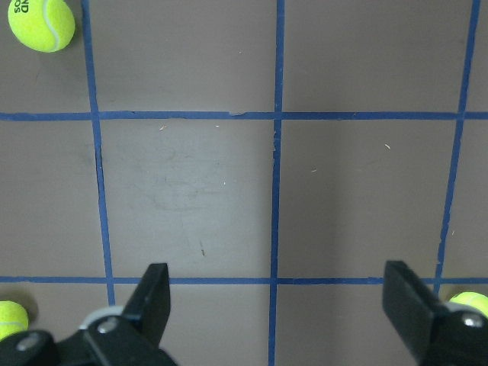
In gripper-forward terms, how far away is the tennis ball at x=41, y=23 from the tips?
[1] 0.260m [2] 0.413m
[1]
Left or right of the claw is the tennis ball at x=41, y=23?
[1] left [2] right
[1]
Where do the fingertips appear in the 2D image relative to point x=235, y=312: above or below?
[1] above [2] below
[1]
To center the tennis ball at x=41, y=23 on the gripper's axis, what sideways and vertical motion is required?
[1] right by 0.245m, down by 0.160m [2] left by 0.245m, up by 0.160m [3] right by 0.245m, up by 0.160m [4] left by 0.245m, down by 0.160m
[2]
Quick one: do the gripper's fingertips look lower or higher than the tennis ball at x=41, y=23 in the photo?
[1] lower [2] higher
[1]
